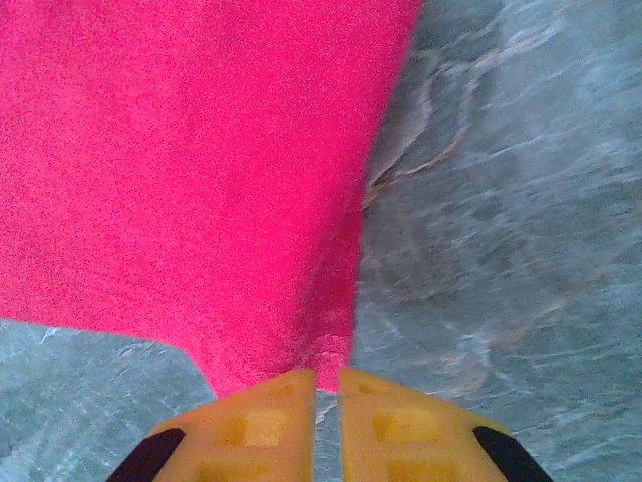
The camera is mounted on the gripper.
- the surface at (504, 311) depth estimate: 10.2 centimetres
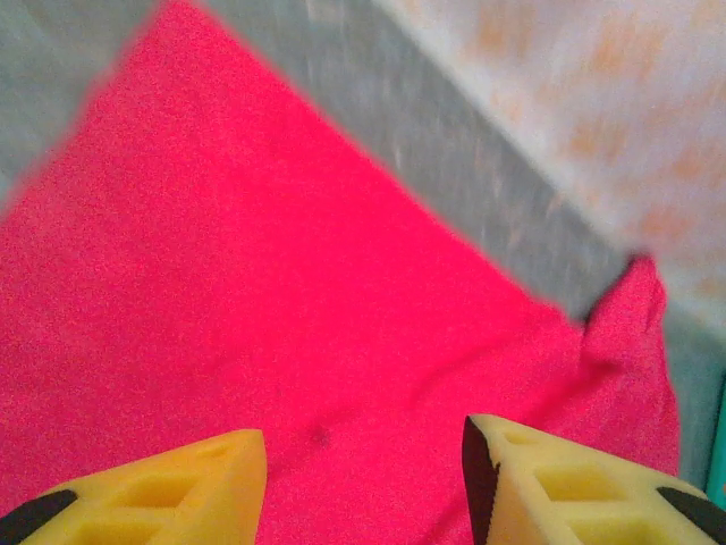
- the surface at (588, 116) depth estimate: 39.6 centimetres
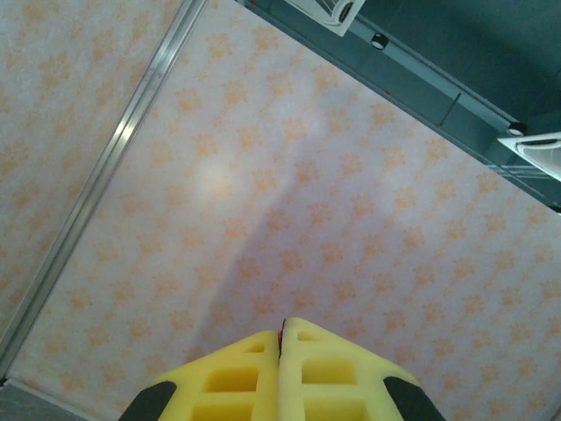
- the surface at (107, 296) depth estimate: 75.1 centimetres
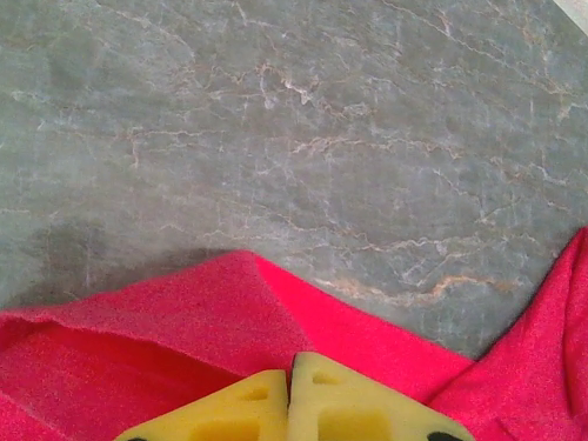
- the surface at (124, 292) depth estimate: 23.0 centimetres
